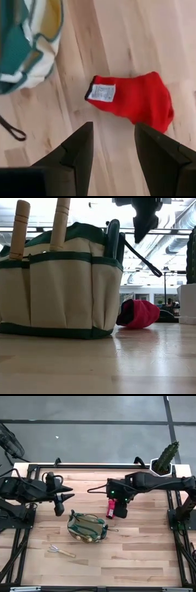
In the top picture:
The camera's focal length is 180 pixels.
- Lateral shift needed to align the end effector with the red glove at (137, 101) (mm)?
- About 42mm to the right.
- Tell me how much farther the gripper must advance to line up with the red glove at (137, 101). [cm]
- The red glove at (137, 101) is 13.8cm ahead.
